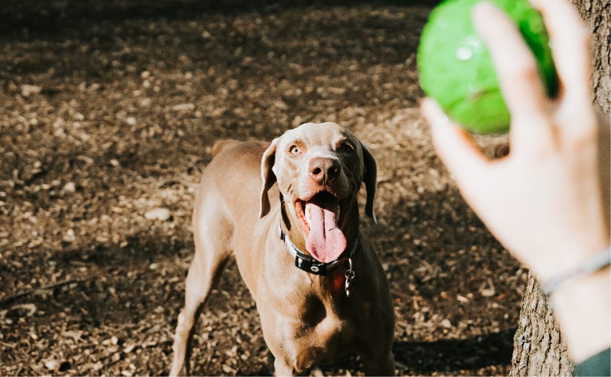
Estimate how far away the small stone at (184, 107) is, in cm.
765.2
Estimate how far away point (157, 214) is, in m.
5.91
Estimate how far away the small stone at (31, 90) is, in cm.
802.3
